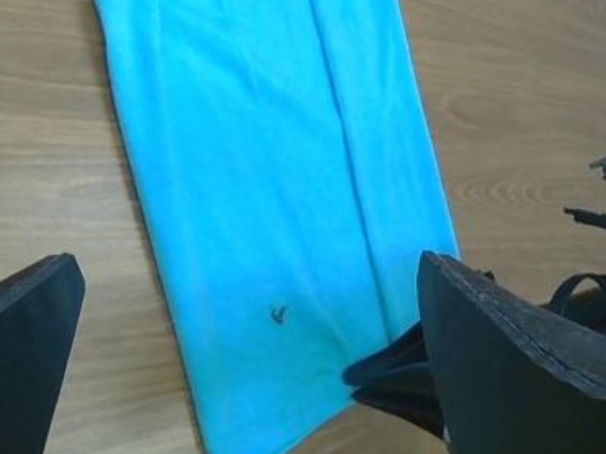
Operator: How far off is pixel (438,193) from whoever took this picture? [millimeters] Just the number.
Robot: 471
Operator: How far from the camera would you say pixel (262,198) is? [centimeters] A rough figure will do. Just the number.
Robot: 37
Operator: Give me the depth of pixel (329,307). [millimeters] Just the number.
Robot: 392
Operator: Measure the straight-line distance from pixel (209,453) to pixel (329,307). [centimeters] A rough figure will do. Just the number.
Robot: 11
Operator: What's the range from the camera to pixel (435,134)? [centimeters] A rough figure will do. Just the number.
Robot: 49
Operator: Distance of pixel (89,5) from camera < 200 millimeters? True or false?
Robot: false
